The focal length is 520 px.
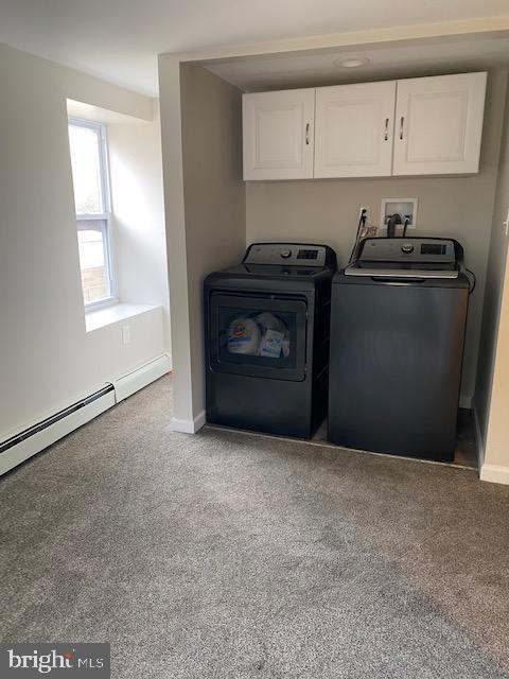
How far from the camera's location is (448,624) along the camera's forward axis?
5.48 feet

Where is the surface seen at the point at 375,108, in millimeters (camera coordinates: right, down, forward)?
(652, -1238, 2789)

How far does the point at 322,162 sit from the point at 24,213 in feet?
5.41

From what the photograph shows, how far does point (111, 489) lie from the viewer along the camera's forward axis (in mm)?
2469

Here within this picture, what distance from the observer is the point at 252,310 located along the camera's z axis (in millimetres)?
2961

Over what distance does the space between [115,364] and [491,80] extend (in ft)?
9.46

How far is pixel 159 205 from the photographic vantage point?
3838 mm

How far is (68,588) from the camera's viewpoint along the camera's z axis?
6.00 feet

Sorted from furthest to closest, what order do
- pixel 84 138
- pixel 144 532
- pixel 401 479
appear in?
pixel 84 138 > pixel 401 479 > pixel 144 532

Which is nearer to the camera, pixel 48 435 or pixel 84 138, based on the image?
pixel 48 435

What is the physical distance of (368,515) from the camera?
225cm

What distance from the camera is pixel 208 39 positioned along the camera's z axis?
7.85 ft

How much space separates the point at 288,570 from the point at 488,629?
67cm

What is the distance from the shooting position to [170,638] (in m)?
1.62

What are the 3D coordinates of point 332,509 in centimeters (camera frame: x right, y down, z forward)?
(34, 75, 229)

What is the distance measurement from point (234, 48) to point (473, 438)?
7.94 ft

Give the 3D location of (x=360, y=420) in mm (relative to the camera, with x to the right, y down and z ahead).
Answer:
(567, 436, 2791)

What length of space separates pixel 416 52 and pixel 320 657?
2.59 m

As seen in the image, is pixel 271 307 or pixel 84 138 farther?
pixel 84 138

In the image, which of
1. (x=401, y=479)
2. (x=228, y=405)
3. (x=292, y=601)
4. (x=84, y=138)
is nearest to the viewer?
(x=292, y=601)

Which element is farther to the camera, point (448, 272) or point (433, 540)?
point (448, 272)

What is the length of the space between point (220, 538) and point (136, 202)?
2.67 meters

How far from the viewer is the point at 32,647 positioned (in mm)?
1590
